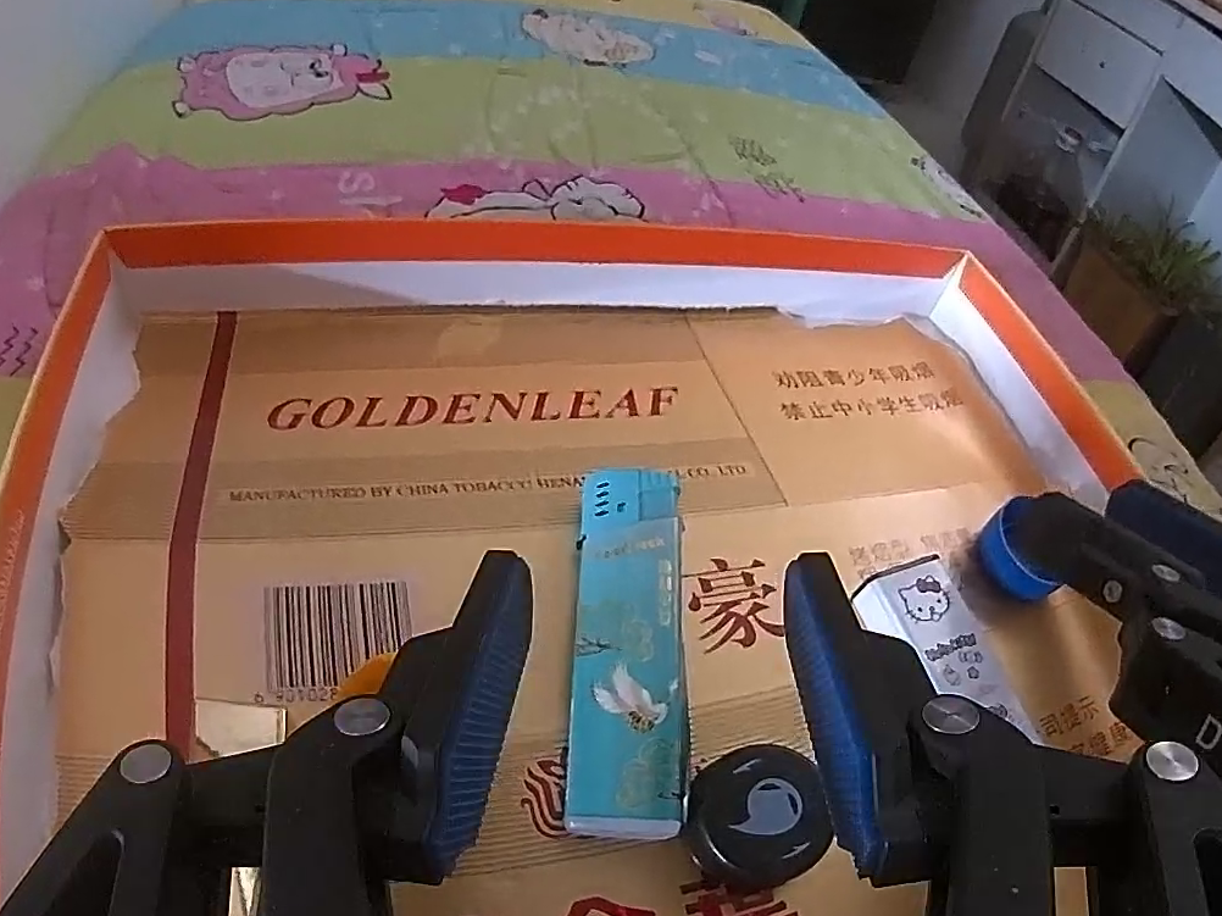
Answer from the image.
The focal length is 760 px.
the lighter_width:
2 cm
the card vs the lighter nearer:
the lighter
